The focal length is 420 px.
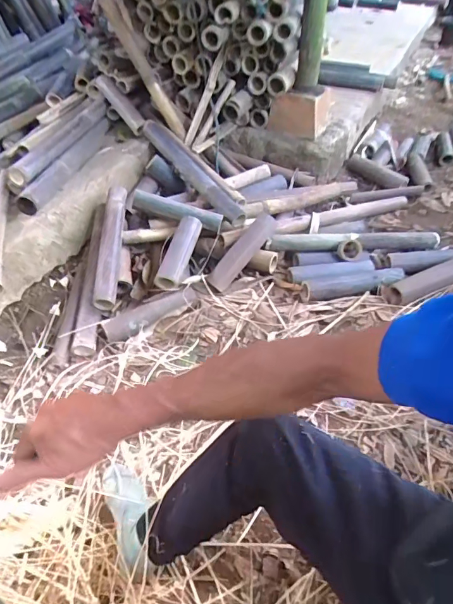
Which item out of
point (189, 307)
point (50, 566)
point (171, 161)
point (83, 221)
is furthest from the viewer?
point (171, 161)

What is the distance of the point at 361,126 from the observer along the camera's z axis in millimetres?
2487

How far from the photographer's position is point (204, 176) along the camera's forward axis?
1682 mm

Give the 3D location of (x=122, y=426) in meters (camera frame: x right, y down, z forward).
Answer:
(-0.108, 0.129, 0.436)

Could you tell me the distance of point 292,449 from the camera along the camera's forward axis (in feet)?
2.038

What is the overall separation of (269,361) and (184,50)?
5.365 ft

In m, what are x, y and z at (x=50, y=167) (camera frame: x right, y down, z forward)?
(-0.624, -0.478, 1.496)

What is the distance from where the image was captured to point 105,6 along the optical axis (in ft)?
5.364

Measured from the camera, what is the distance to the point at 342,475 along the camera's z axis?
59.5 cm

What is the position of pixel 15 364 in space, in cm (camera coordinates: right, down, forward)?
(-64.1, 19.1, 127.9)

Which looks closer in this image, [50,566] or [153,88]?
[50,566]

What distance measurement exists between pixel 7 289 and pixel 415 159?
6.921 feet

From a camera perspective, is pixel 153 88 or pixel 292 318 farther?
pixel 153 88

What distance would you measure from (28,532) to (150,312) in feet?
2.282

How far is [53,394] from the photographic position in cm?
122.1

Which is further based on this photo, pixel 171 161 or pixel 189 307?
pixel 171 161

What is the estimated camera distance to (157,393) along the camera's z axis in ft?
1.444

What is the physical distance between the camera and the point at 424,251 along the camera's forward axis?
5.155ft

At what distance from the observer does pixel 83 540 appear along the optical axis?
2.887ft

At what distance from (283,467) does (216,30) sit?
1.563 metres

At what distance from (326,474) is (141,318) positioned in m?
0.904

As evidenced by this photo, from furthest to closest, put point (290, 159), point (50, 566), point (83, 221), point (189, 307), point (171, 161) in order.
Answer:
point (290, 159) > point (171, 161) > point (83, 221) > point (189, 307) > point (50, 566)

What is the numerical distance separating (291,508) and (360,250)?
1213mm
